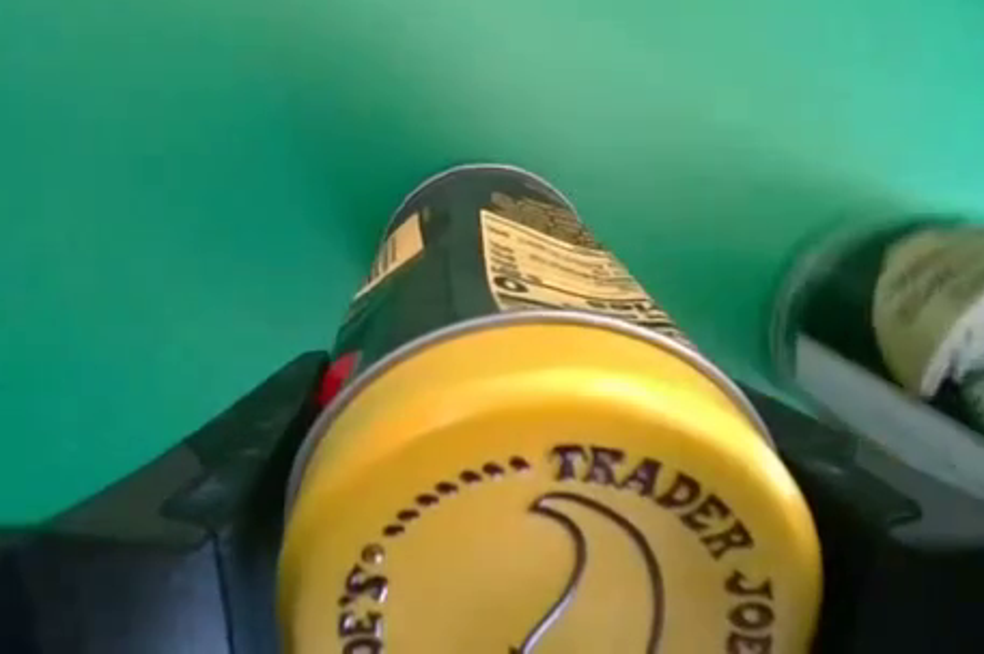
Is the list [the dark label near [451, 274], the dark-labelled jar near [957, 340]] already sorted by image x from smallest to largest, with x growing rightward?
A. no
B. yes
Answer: B. yes
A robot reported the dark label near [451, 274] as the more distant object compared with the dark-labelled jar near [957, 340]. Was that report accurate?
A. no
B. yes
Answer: A. no
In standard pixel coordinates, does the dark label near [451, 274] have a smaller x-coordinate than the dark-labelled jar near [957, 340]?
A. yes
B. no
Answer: A. yes
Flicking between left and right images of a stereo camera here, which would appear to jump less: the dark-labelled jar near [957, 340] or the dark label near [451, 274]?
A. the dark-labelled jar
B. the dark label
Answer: A. the dark-labelled jar
